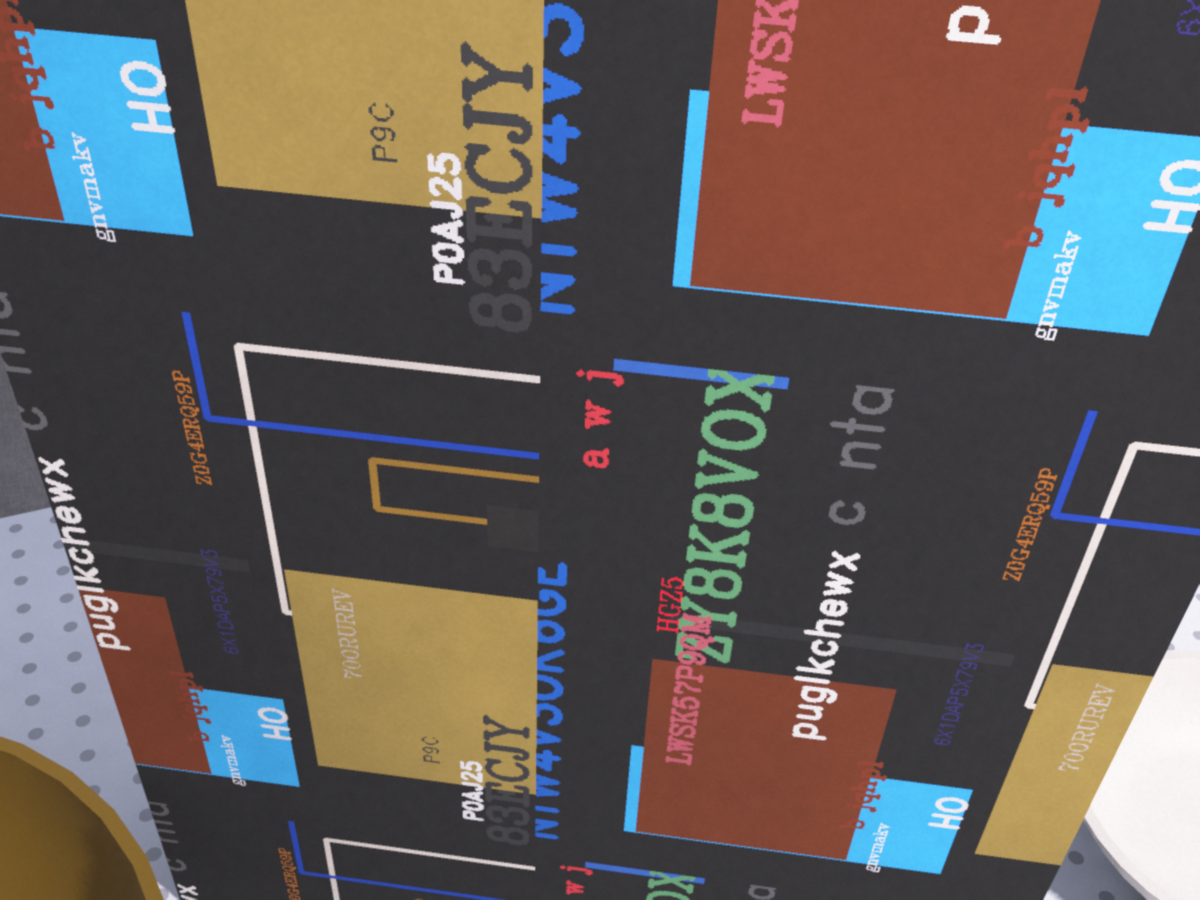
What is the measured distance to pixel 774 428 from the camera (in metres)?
0.190

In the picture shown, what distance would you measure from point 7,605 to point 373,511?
0.214 m

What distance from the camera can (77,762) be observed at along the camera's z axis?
13.14 inches

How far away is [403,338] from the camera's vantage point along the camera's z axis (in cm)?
18.8

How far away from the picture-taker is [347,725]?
0.825 ft

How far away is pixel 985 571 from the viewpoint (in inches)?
7.99

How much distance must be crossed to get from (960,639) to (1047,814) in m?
0.052

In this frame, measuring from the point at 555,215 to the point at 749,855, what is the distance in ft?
0.494

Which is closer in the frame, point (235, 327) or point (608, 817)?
point (235, 327)

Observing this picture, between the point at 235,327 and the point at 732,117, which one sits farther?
the point at 235,327

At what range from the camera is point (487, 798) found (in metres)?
0.261

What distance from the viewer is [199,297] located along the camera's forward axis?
188mm

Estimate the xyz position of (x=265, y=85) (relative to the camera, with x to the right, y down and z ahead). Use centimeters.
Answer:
(-4.3, -4.7, 16.5)

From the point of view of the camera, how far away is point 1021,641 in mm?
212

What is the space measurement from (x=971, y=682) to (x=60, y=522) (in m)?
0.161

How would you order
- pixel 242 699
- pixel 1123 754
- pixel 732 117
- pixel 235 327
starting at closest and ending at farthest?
1. pixel 732 117
2. pixel 235 327
3. pixel 242 699
4. pixel 1123 754

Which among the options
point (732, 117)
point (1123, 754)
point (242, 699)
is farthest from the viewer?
point (1123, 754)

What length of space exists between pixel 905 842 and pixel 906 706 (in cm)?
4.2

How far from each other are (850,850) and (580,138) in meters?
0.160

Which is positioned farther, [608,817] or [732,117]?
[608,817]

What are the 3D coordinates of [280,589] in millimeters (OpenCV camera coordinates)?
(-57, 25, 228)

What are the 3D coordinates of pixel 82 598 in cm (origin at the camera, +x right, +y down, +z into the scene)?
(-9.6, 2.7, 23.7)

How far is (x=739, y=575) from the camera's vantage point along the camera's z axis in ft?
0.691
